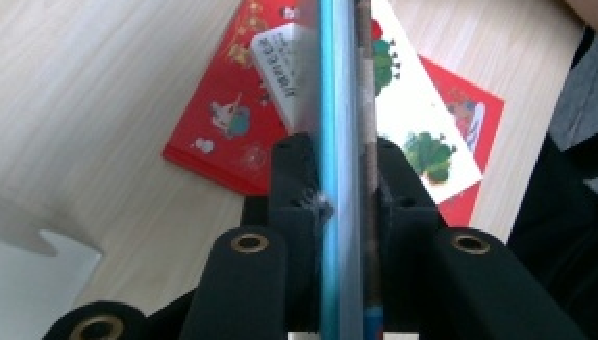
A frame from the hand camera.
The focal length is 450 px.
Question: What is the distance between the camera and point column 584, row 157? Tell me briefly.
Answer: It's about 66.9 cm away.

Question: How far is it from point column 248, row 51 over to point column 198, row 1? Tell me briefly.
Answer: I get 6.2 cm.

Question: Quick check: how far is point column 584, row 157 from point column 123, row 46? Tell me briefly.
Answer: That's roughly 65.0 cm.

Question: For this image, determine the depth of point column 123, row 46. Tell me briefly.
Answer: Depth: 33.9 cm.

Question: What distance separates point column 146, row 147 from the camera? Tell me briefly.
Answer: Somewhere near 33.2 cm.

